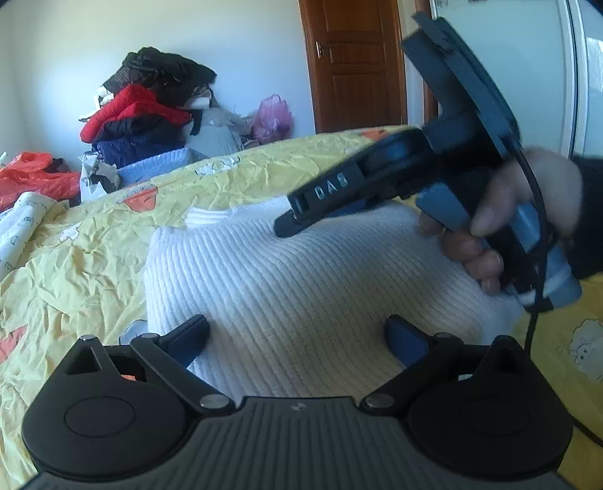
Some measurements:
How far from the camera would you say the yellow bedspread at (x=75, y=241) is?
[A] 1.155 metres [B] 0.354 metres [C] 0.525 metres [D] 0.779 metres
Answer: B
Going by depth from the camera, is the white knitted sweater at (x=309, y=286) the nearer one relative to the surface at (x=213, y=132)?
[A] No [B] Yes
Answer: B
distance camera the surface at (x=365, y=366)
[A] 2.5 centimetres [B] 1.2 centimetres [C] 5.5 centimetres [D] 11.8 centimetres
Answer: D
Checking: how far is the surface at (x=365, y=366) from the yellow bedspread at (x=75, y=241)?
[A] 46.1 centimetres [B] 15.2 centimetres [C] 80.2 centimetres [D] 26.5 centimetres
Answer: A
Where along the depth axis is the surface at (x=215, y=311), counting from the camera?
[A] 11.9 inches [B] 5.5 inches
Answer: B
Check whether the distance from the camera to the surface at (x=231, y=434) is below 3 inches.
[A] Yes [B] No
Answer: A
